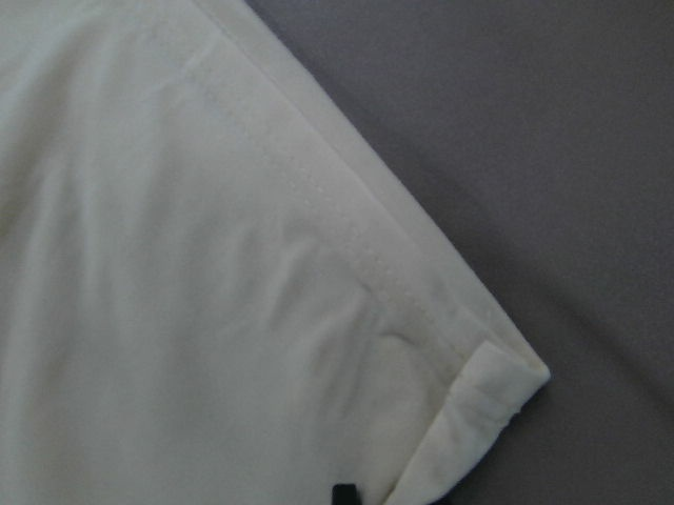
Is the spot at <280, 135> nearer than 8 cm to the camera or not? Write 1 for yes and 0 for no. 0
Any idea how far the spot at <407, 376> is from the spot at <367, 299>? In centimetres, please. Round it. 3
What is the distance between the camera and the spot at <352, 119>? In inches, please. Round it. 6
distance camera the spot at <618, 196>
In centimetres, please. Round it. 15
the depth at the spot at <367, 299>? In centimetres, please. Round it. 15
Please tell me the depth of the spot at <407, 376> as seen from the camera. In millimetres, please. 150
